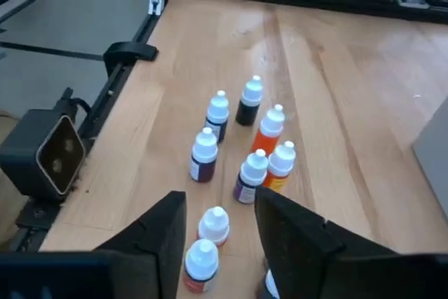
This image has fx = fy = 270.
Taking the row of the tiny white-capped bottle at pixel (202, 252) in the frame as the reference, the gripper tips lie above it.
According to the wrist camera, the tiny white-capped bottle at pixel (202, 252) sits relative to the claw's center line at 1.5 inches down.
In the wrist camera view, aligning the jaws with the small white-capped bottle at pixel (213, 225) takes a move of 0.0 inches left and 1.3 inches down.
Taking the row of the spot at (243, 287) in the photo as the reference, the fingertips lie above it.
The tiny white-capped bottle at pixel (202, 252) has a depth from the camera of 5.2 inches.
